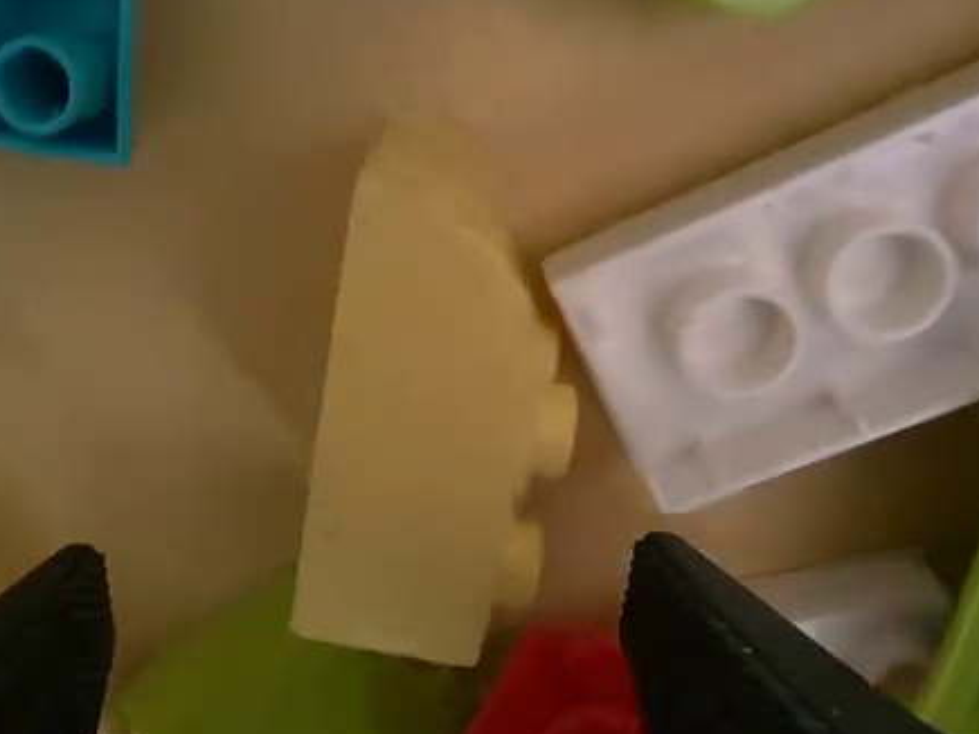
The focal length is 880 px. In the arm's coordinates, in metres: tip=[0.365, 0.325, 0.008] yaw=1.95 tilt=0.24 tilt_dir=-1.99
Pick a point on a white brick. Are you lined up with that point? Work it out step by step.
White brick: at (820, 262)
Going straight down, the gripper lands at: (370, 588)
Error right in the picture ≈ 0.046 m
Error up in the picture ≈ 0.034 m
Picture right, in the arm's axes = (cos(yaw), sin(yaw)) = (cos(1.95), sin(1.95)) = (-0.370, 0.929)
Picture up, in the arm's axes = (-sin(yaw), cos(yaw)) = (-0.929, -0.370)
Move = error right * picture right + error up * picture up = 0.046 * (-0.370, 0.929) + 0.034 * (-0.929, -0.370) = (-0.049, 0.030) m
New position = tip + move = (0.365, 0.325) + (-0.049, 0.030) = (0.316, 0.355) m
Distance to move = sqrt((-0.049)^2 + 0.030^2) = 0.057 m
Lined up (within 0.02 m)? 0.057 >= 0.02, so no
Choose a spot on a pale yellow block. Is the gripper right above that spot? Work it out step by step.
Pale yellow block: at (415, 419)
Going straight down, the gripper lands at: (370, 588)
Error right in the picture ≈ 0.005 m
Error up in the picture ≈ 0.023 m
Picture right, in the arm's axes = (cos(yaw), sin(yaw)) = (cos(1.95), sin(1.95)) = (-0.370, 0.929)
Picture up, in the arm's axes = (-sin(yaw), cos(yaw)) = (-0.929, -0.370)
Move = error right * picture right + error up * picture up = 0.005 * (-0.370, 0.929) + 0.023 * (-0.929, -0.370) = (-0.023, -0.004) m
New position = tip + move = (0.365, 0.325) + (-0.023, -0.004) = (0.342, 0.321) m
Distance to move = sqrt((-0.023)^2 + (-0.004)^2) = 0.023 m
Lined up (within 0.02 m)? 0.023 >= 0.02, so no
